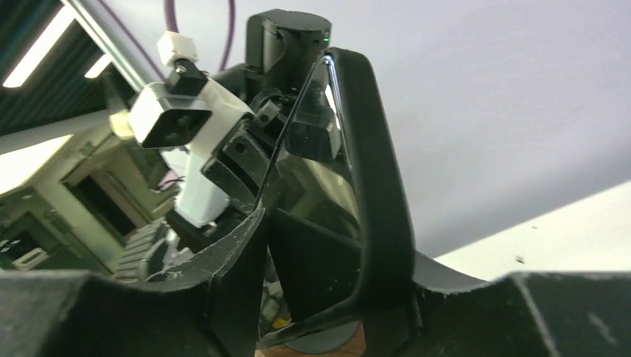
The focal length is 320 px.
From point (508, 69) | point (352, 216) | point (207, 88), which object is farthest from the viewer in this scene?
point (508, 69)

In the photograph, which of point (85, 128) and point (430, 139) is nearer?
point (430, 139)

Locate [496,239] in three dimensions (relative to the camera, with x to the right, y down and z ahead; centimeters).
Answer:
(36.3, 11.8, 63.4)

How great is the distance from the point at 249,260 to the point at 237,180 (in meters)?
0.128

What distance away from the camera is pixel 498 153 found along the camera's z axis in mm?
639

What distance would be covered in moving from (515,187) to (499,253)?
0.152 meters

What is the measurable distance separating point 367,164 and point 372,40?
0.589 metres

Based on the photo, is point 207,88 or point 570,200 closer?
point 207,88

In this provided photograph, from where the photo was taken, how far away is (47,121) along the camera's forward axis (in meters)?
3.736

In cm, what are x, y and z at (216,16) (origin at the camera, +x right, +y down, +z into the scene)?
(-19.7, -32.9, 64.6)

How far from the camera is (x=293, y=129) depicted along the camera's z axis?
0.419 ft

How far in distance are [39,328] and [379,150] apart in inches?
2.83

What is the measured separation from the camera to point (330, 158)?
9.3 centimetres

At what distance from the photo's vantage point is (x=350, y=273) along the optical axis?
79 mm

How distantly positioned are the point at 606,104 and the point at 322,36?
1.969 ft

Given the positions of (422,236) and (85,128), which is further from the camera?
(85,128)

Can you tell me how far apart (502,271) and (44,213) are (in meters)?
5.362

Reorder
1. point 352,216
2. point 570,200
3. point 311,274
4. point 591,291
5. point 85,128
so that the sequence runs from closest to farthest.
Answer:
point 591,291, point 352,216, point 311,274, point 570,200, point 85,128

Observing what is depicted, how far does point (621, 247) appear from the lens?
1.545 feet

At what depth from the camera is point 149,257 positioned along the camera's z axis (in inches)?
23.75

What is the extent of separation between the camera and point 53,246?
425.5cm

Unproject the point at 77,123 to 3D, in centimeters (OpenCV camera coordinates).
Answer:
(-293.9, -69.5, 396.7)

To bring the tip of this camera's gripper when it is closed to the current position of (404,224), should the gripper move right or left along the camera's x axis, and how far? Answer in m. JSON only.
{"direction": "right", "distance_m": 0.023}

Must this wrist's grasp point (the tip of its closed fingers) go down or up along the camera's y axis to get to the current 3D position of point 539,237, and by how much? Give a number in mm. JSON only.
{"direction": "down", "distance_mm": 87}

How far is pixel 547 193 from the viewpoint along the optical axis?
65.0 cm

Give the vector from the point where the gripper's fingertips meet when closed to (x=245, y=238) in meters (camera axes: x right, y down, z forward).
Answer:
(-0.021, 0.003, -0.044)

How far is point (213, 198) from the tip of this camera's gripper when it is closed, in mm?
307
